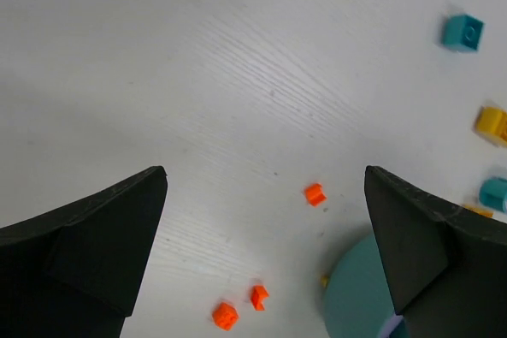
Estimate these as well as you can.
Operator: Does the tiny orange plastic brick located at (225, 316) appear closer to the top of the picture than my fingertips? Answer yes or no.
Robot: no
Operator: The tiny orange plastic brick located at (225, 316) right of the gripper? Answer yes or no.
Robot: no
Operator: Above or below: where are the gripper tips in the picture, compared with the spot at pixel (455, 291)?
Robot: above
